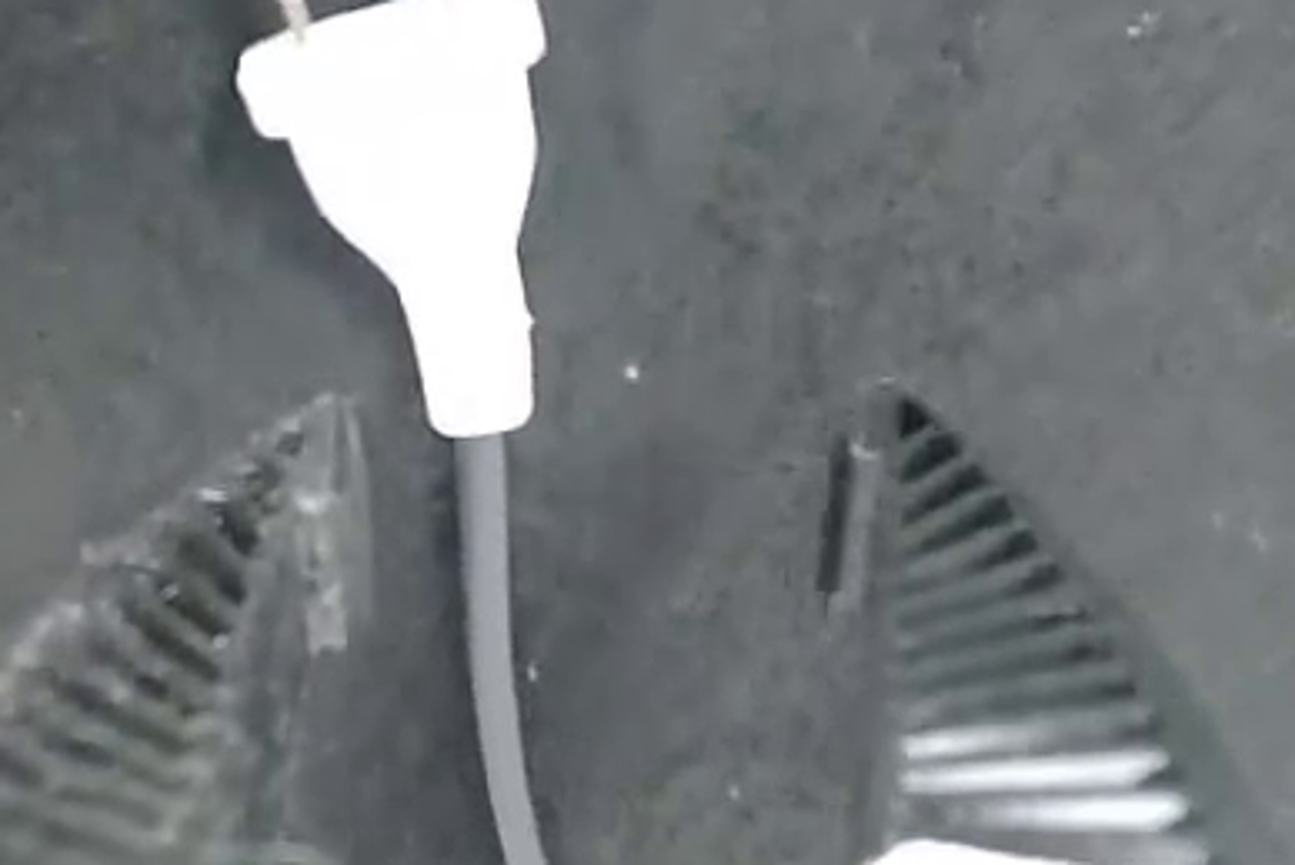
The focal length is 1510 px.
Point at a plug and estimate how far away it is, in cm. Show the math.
Position in the image: (398, 101)
Endpoints: (263, 130), (537, 138)
Apparent size = √((537 - 263)² + (138 - 130)²) = 274 px
Actual size ≈ 2.3 cm
Depth = focal length × actual size / apparent size = 1510 × 2.3 / 274 = 12.7 cm
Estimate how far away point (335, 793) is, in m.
0.147
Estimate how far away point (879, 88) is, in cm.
14.0
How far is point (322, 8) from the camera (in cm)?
12.7
